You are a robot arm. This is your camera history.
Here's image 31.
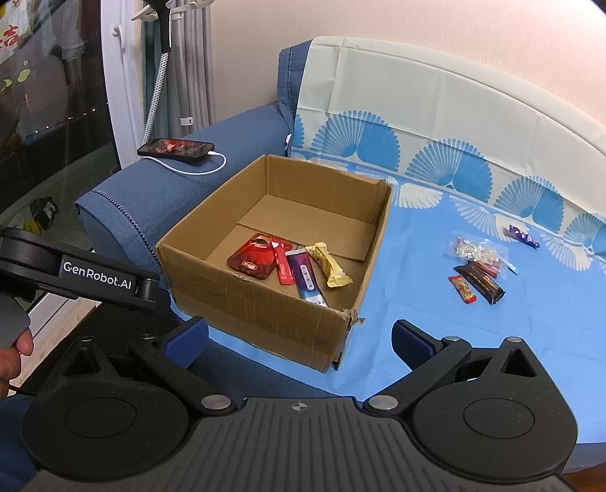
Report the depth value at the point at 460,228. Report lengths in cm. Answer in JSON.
{"estimate_cm": 63.4}
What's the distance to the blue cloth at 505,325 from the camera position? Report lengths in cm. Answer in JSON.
{"estimate_cm": 41.3}
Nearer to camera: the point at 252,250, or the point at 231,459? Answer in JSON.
{"estimate": "point at 231,459"}
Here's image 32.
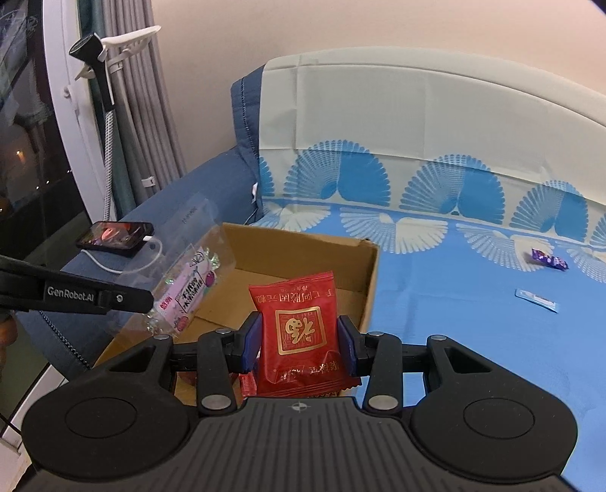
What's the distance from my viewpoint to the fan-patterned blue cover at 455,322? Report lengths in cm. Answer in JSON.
{"estimate_cm": 40.9}
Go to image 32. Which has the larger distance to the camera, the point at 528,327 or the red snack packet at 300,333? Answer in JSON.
{"estimate": "point at 528,327"}
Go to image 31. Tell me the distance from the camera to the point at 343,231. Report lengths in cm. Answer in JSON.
{"estimate_cm": 56.4}
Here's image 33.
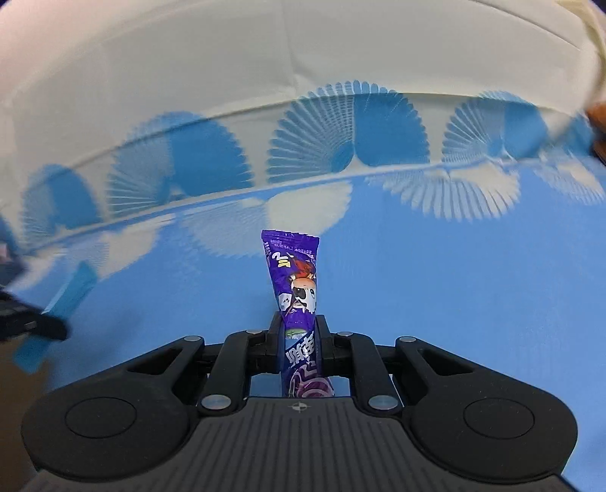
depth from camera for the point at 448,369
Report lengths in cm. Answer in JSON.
{"estimate_cm": 7.2}
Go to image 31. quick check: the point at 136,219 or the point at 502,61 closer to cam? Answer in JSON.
{"estimate": "point at 136,219"}
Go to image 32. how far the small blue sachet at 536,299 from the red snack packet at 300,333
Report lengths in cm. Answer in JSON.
{"estimate_cm": 51.3}
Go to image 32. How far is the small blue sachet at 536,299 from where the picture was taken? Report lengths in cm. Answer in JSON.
{"estimate_cm": 39.2}
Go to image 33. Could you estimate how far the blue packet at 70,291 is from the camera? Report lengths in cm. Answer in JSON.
{"estimate_cm": 33.9}
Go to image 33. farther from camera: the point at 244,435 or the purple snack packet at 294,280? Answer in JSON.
{"estimate": "purple snack packet at 294,280"}
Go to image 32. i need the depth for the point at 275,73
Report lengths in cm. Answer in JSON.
{"estimate_cm": 58.2}
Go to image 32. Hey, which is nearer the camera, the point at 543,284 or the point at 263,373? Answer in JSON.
{"estimate": "point at 263,373"}
